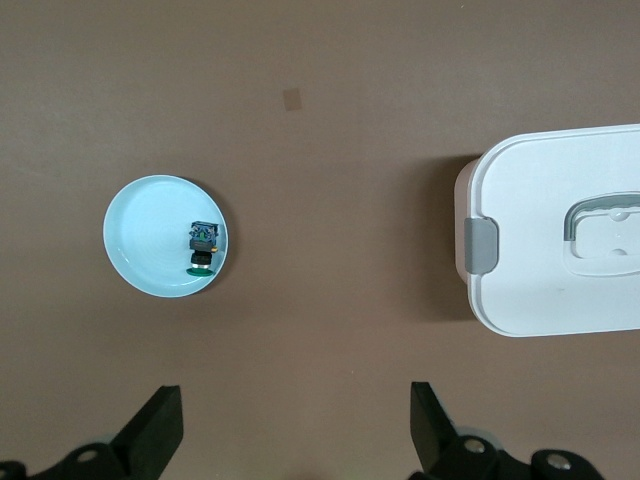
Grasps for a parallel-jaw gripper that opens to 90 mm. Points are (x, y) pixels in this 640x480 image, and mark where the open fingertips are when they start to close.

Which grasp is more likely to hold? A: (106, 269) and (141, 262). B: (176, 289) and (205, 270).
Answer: A

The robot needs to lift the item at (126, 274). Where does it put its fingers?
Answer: [[182, 263], [199, 295]]

